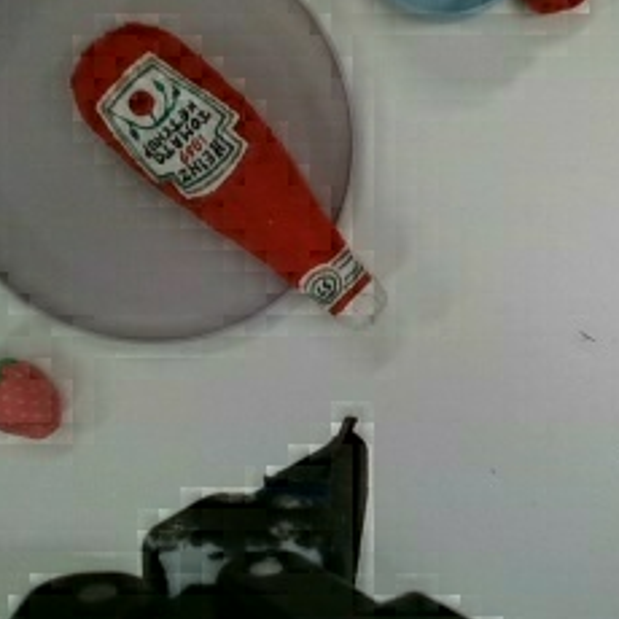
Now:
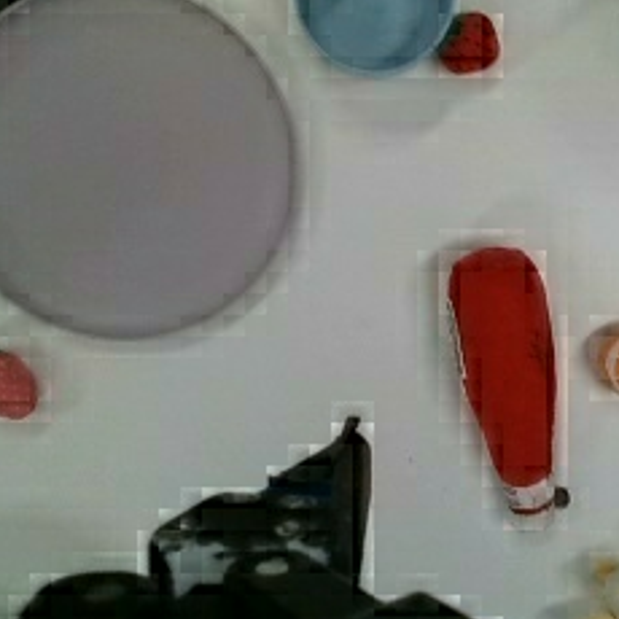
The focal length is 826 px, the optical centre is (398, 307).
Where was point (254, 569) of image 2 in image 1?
on the gripper
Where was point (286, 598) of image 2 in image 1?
on the gripper
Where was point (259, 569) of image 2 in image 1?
on the gripper
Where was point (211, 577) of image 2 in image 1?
on the gripper
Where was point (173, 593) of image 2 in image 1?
on the gripper
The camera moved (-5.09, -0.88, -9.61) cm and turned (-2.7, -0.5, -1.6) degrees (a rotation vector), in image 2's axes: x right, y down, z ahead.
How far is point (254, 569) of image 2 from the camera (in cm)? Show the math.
Same point in image 1: it moves with the camera, so can't triangulate
Depth ≈ 10.0 cm
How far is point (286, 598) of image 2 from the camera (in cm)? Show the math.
Same point in image 1: it moves with the camera, so can't triangulate
Depth ≈ 9.4 cm
